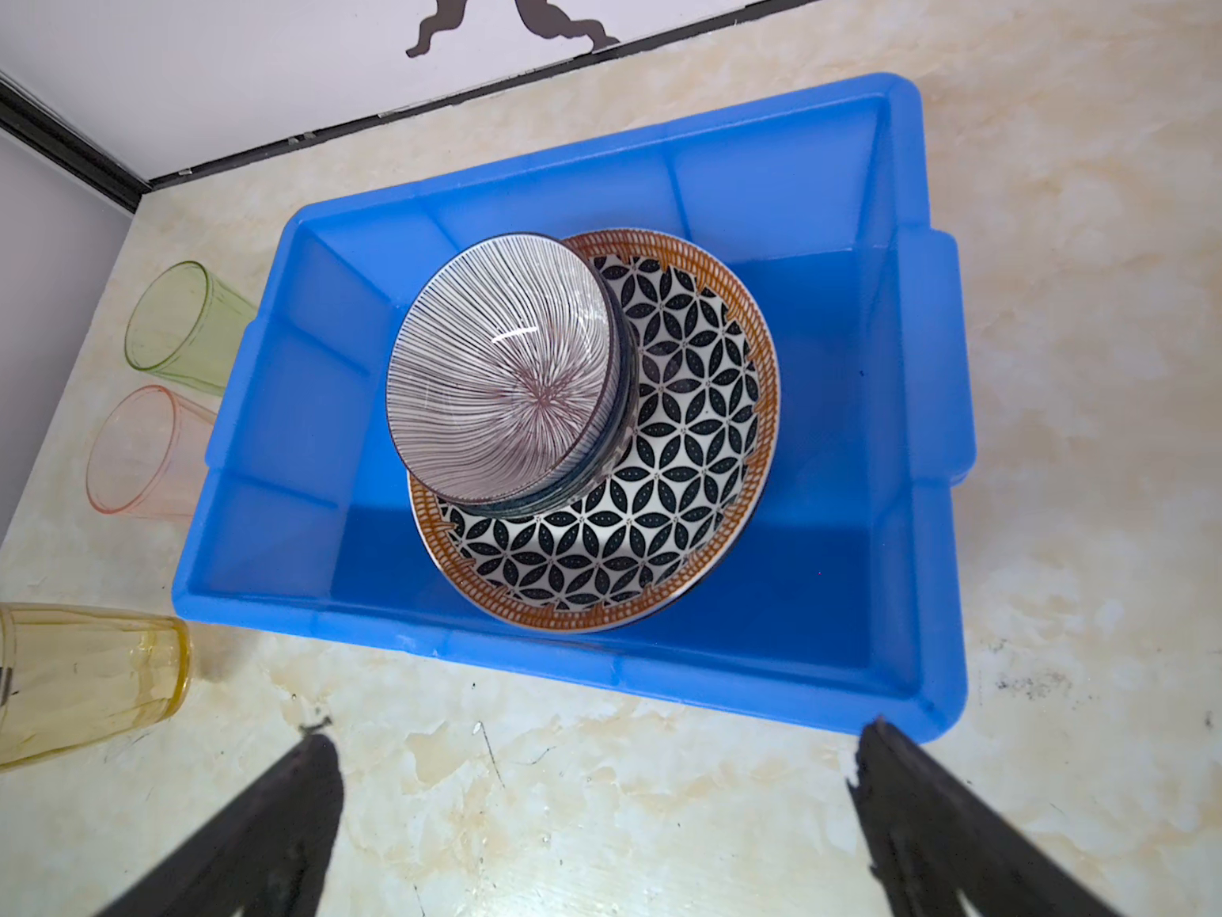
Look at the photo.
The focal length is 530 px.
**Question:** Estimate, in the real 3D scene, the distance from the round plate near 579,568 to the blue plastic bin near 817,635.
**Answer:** 11.8 cm

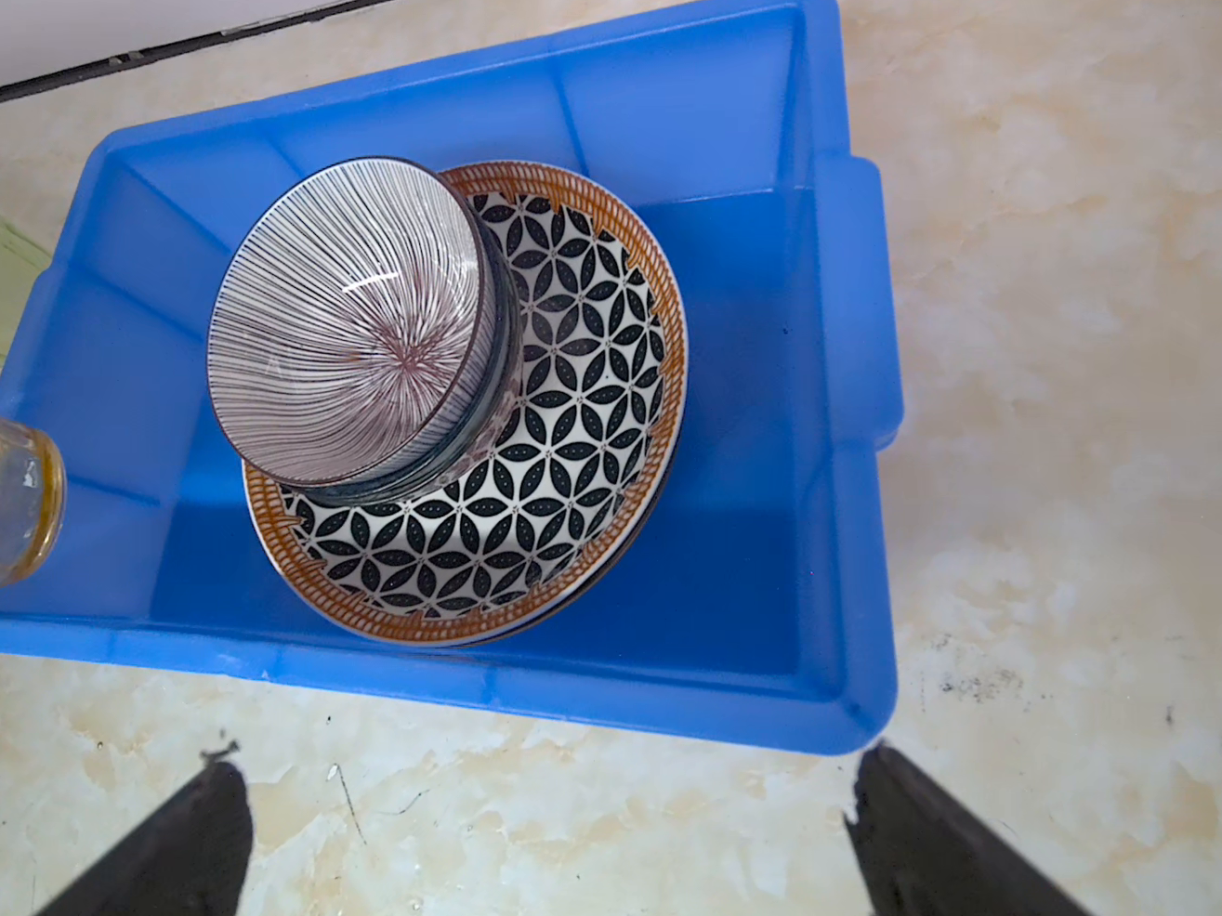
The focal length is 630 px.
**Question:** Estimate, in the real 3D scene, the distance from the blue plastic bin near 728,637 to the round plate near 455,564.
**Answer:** 11.5 cm

